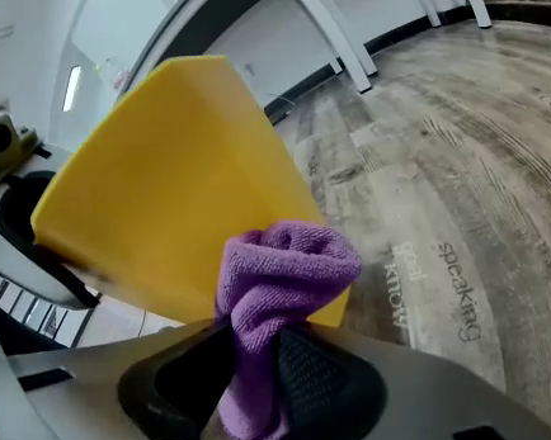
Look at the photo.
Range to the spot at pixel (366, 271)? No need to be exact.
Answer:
about 26 cm
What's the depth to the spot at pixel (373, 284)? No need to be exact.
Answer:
about 24 cm
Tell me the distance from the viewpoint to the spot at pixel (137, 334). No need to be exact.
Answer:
about 52 cm
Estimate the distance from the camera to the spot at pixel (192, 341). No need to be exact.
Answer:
about 6 cm
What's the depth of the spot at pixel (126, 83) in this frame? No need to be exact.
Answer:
about 67 cm
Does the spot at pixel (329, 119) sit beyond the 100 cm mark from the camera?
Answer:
no
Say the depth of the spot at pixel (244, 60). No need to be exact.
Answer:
about 118 cm
